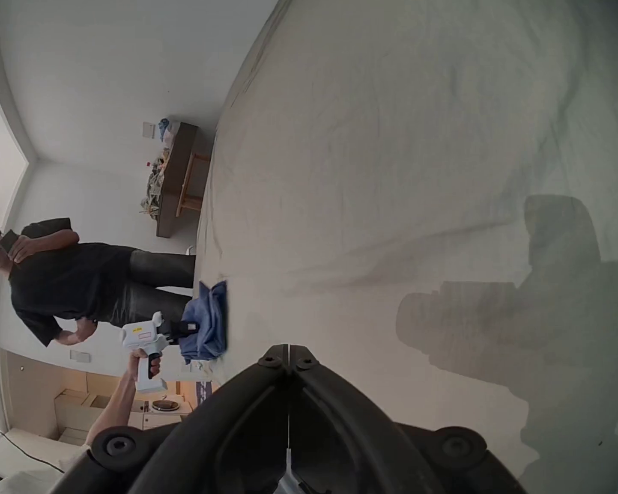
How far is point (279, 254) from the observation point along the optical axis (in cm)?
35.6

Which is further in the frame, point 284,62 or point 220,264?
point 220,264

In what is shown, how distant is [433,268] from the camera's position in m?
0.158

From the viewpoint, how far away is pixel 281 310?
32.5 cm

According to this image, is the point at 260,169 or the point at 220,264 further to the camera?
the point at 220,264

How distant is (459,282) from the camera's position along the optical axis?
14.0 cm

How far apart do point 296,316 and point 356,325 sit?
102 millimetres

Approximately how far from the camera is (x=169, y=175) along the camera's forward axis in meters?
1.359

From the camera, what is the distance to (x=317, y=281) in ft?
0.881

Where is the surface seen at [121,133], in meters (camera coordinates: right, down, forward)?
(-1.457, -0.903, 1.394)

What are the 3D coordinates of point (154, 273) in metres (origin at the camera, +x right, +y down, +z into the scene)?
(-0.634, 0.113, 0.867)

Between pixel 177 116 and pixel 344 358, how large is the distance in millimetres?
1833

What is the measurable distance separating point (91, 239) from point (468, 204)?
8.417 ft

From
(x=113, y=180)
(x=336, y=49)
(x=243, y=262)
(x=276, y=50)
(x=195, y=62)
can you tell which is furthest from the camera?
(x=113, y=180)

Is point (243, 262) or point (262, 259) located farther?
point (243, 262)

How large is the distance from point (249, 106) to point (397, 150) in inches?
26.82

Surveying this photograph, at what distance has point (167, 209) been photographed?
4.977ft

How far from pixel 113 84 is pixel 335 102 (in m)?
1.668

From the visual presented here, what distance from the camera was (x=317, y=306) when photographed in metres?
0.261

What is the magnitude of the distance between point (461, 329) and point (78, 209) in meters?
2.641

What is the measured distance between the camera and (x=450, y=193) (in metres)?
0.154

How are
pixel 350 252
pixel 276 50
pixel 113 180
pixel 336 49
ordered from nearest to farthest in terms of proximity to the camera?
pixel 350 252 → pixel 336 49 → pixel 276 50 → pixel 113 180

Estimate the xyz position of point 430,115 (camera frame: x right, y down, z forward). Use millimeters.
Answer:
(104, -109, 170)
